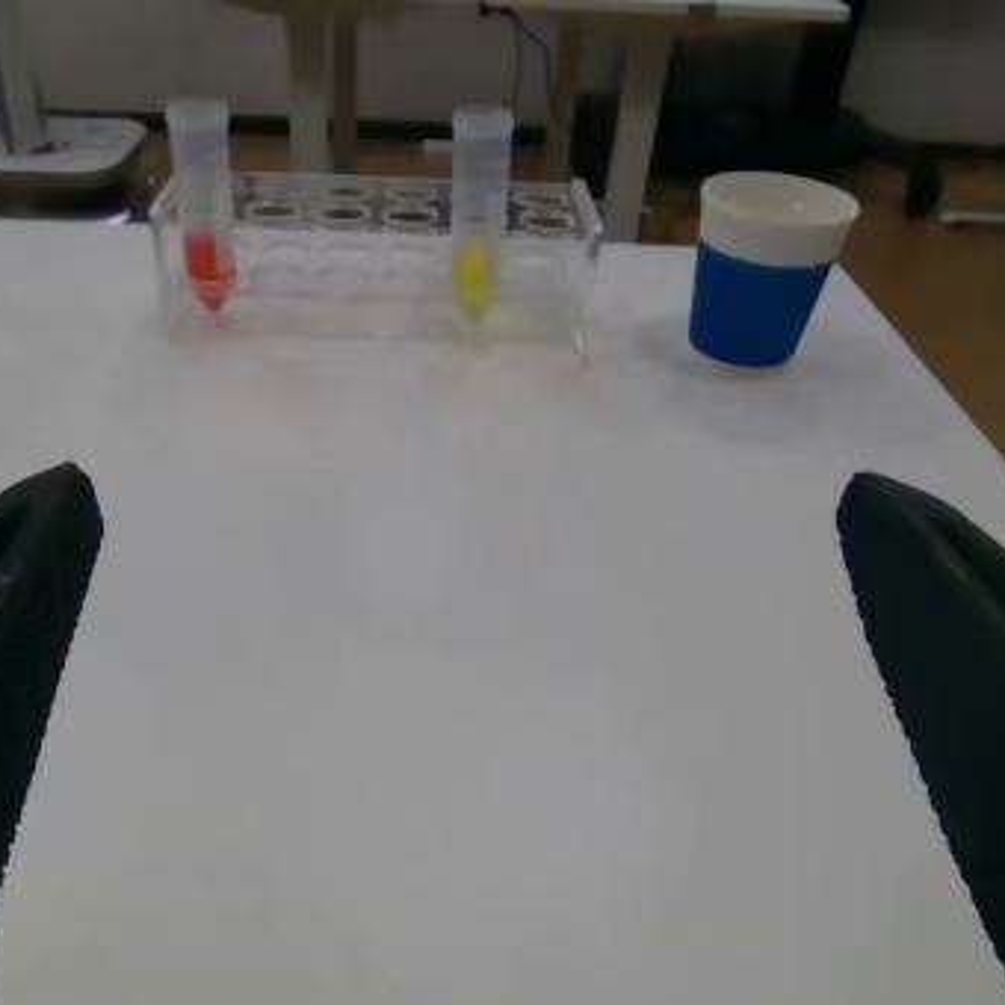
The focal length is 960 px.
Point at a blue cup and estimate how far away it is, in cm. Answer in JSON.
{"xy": [775, 217], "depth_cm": 46.8}
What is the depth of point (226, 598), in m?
0.38
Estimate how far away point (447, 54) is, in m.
3.29
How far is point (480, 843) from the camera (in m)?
0.30
